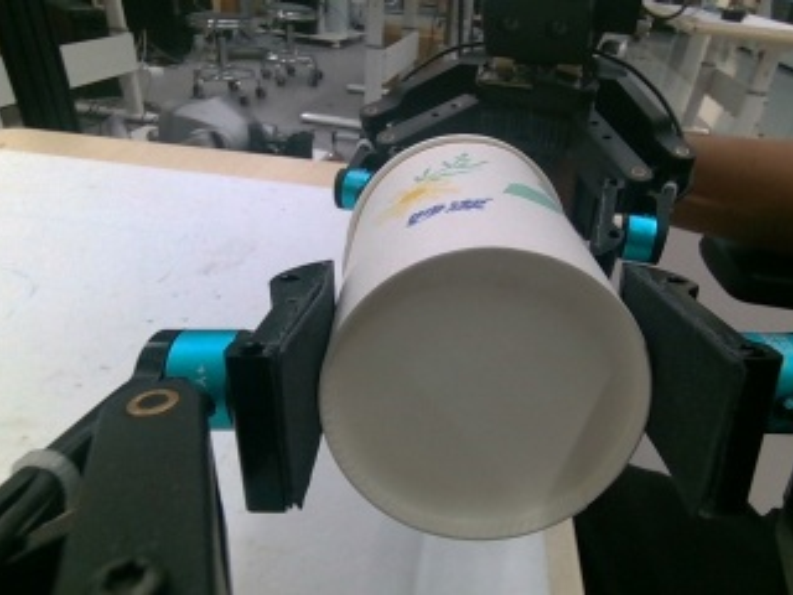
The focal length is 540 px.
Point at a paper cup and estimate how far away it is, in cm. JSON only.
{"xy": [484, 380], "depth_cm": 8.5}
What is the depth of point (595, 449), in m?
0.09
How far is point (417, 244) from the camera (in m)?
0.09
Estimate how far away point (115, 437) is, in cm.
6.1
